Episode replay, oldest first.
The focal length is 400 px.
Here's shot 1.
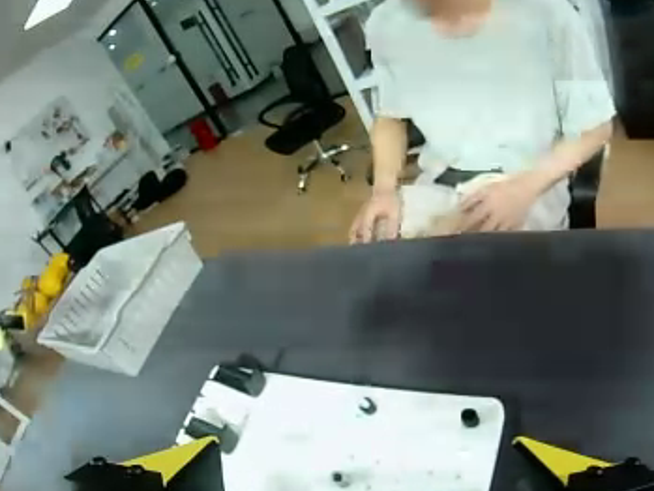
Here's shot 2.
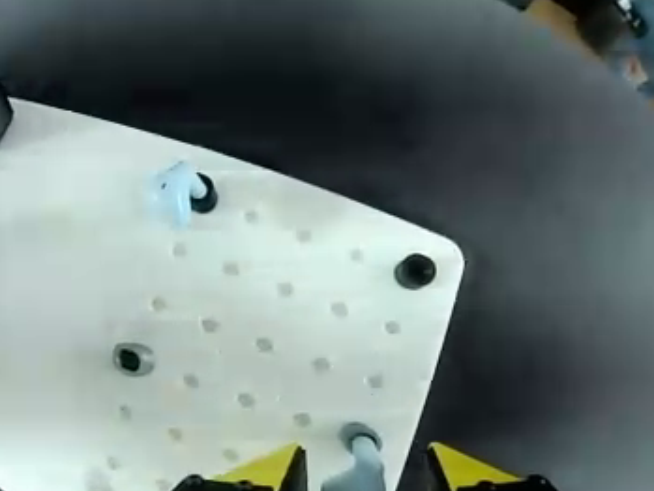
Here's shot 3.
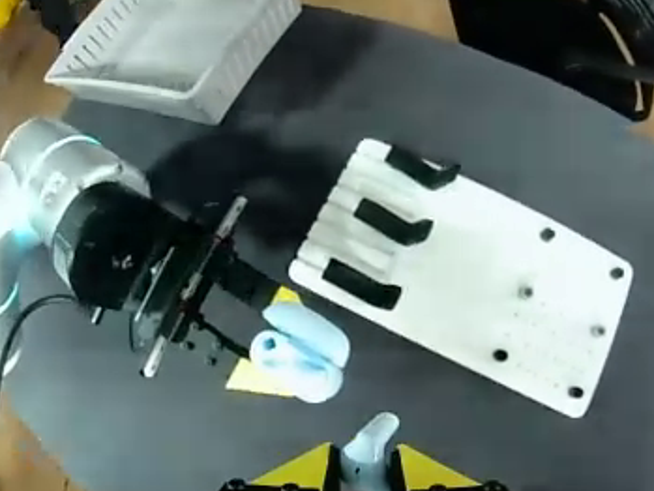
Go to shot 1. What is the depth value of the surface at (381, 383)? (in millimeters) 304
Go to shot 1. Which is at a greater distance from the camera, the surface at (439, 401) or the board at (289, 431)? board at (289, 431)
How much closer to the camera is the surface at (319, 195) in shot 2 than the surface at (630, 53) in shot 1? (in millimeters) 1152
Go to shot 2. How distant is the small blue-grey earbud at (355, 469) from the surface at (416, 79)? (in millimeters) 166
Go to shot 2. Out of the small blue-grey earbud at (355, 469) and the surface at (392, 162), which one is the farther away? surface at (392, 162)
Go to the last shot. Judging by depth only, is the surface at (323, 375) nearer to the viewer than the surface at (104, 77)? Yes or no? yes
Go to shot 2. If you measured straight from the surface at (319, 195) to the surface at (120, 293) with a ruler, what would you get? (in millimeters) 80
